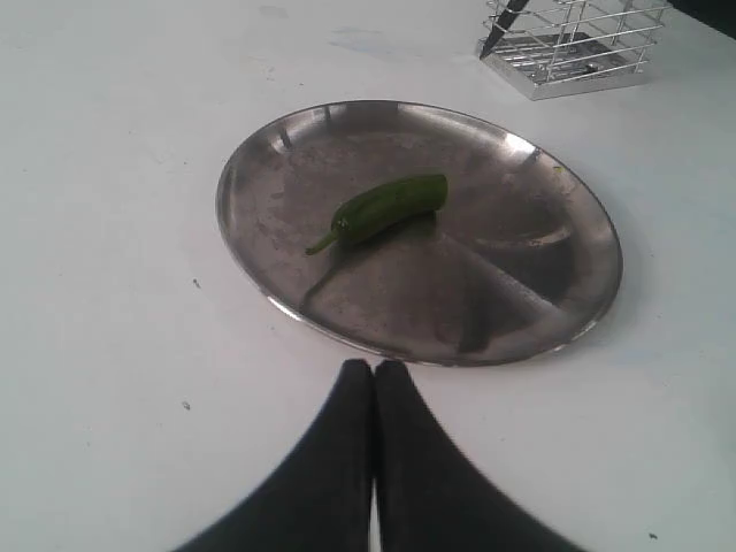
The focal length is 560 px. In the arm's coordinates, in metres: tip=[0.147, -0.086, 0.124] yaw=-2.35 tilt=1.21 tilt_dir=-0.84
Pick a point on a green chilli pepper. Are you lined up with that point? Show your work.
Green chilli pepper: at (383, 207)
Spot straight below the gripper: below the picture
Offset right in the picture ≈ 0.025 m
Offset up in the picture ≈ 0.203 m
Picture right, in the arm's axes = (cos(yaw), sin(yaw)) = (cos(-2.35), sin(-2.35)) = (-0.703, -0.711)
Picture up, in the arm's axes = (-sin(yaw), cos(yaw)) = (0.711, -0.703)
Move = offset right · picture right + offset up · picture up = 0.025 · (-0.703, -0.711) + 0.203 · (0.711, -0.703) = (0.127, -0.160) m
New position = tip + move = (0.147, -0.086) + (0.127, -0.160) = (0.274, -0.246) m
Length of the move = √(0.127² + (-0.160)²) = 0.204 m
Lined up (within 0.02 m)? 0.204 ≥ 0.02, so no
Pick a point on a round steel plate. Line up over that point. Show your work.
Round steel plate: at (528, 288)
Spot straight below the gripper: below the picture
Offset right in the picture ≈ 0.113 m
Offset up in the picture ≈ 0.165 m
Picture right, in the arm's axes = (cos(yaw), sin(yaw)) = (cos(-2.35), sin(-2.35)) = (-0.703, -0.711)
Picture up, in the arm's axes = (-sin(yaw), cos(yaw)) = (0.711, -0.703)
Move = offset right · picture right + offset up · picture up = 0.113 · (-0.703, -0.711) + 0.165 · (0.711, -0.703) = (0.038, -0.196) m
New position = tip + move = (0.147, -0.086) + (0.038, -0.196) = (0.185, -0.282) m
Length of the move = √(0.038² + (-0.196)²) = 0.200 m
Lined up to begin with (within 0.02 m)? 0.200 ≥ 0.02, so no
